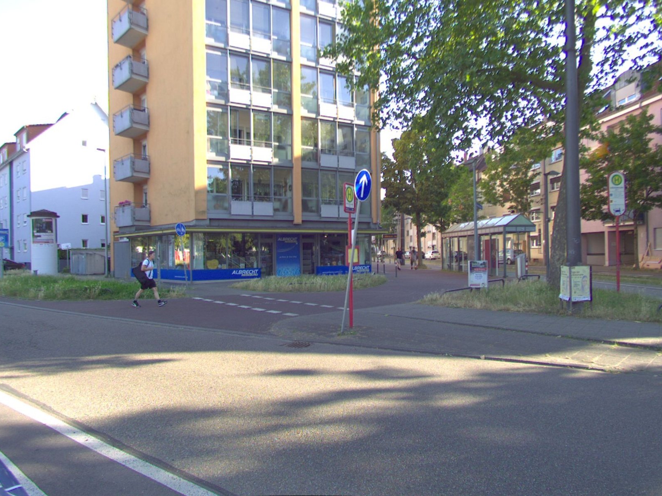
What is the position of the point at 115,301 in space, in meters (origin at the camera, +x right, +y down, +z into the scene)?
(-7.63, 1.84, 14.19)

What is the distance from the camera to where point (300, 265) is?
77.2 ft

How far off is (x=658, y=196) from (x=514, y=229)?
17713mm

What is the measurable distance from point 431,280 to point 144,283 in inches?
557

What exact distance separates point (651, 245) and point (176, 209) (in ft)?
109

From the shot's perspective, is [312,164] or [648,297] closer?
[648,297]

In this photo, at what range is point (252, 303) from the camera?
1336 centimetres

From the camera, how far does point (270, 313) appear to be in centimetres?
1133

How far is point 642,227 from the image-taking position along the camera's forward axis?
32320 mm

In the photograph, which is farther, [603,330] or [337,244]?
[337,244]

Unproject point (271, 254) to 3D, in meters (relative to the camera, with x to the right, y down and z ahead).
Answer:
(-3.84, 0.41, 26.43)

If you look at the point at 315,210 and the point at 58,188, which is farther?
the point at 58,188

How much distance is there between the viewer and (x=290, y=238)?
23.3 m

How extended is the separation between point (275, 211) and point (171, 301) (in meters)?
9.91

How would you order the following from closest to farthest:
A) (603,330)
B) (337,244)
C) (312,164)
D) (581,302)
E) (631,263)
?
(603,330), (581,302), (312,164), (337,244), (631,263)

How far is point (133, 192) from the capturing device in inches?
989

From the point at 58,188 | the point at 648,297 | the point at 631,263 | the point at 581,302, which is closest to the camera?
the point at 581,302

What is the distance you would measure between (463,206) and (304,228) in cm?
3463

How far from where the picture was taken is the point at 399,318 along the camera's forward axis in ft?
34.0

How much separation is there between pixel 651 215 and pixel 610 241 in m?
4.43

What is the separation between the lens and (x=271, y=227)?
2131cm

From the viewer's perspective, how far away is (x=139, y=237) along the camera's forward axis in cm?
2369

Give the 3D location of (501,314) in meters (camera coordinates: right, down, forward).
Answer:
(4.34, 1.64, 10.80)
